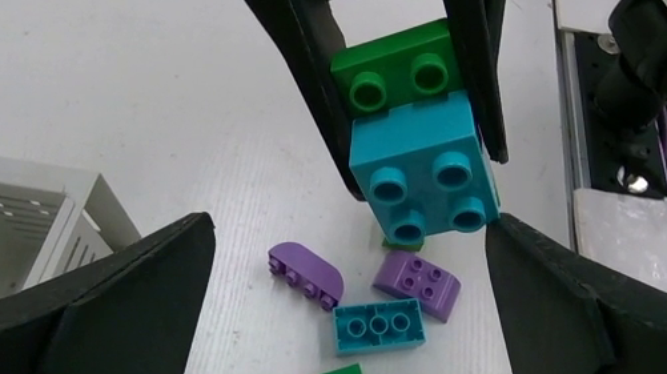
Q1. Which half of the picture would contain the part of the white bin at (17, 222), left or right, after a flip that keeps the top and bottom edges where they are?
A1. right

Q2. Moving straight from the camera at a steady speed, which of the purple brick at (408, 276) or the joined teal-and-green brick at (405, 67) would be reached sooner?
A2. the joined teal-and-green brick

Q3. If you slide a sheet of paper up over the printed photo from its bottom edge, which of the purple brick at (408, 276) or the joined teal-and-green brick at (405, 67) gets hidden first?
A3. the purple brick

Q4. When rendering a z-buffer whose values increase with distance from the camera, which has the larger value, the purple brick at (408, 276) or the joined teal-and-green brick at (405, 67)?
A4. the purple brick

